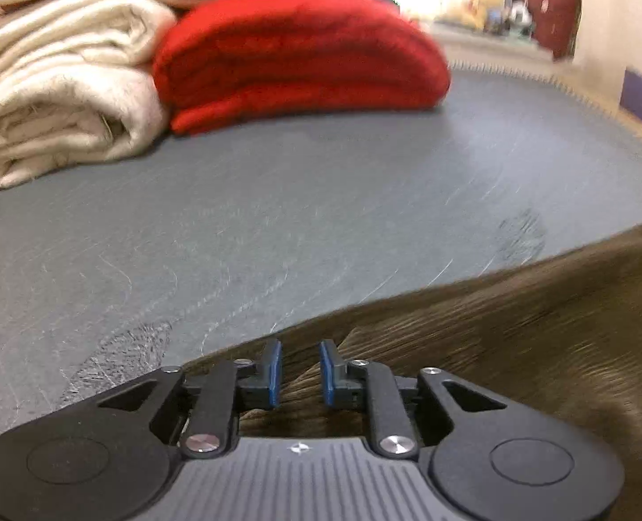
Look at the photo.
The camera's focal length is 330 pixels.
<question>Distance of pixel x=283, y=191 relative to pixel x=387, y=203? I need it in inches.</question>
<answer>~4.9 in</answer>
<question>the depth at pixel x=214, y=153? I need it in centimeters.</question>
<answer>I'd say 50.8 cm.</answer>
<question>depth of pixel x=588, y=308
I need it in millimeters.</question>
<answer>The camera is 230 mm from pixel x=588, y=308.</answer>
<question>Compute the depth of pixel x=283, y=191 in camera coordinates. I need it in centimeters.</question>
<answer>39.8 cm from the camera.</answer>
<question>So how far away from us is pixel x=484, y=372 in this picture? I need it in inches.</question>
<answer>Roughly 8.2 in from the viewpoint.</answer>
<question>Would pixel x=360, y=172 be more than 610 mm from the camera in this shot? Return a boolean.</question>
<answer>false</answer>
